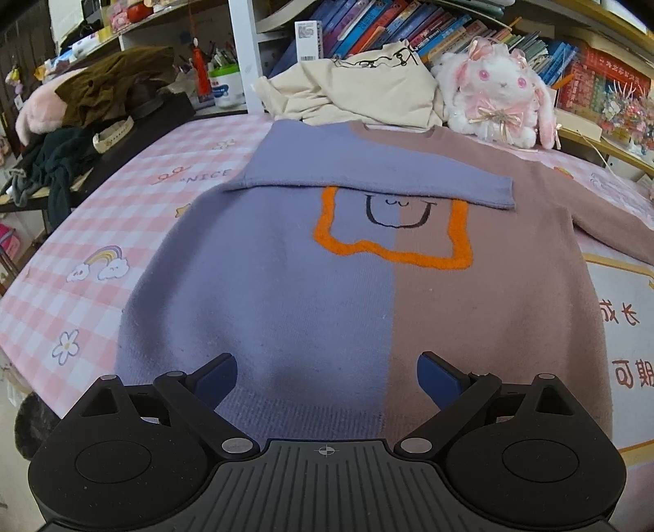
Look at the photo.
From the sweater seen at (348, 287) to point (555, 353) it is 6.1 in.
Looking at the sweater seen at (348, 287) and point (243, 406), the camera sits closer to point (243, 406).
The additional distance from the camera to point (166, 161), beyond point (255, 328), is 8.9 in.
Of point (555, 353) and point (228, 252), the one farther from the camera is point (228, 252).
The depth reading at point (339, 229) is 10.0 in.
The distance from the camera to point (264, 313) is 7.9 in.
